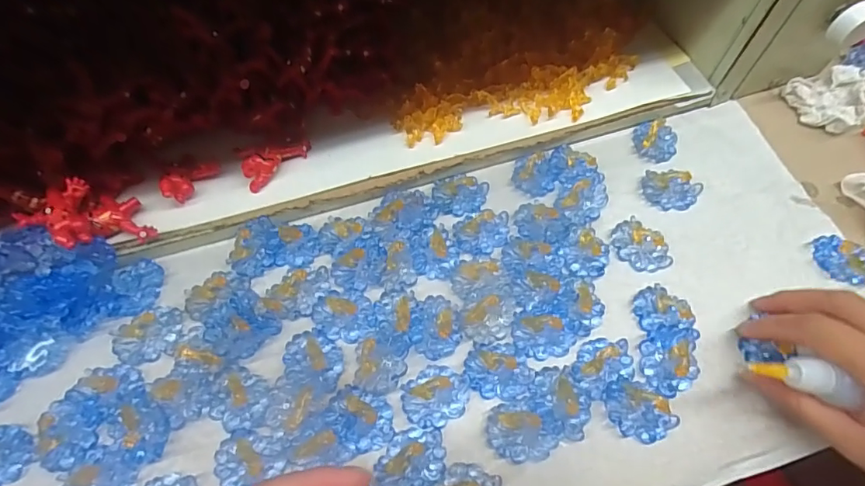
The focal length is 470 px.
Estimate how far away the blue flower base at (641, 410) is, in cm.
24.7
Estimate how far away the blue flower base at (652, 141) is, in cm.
33.9
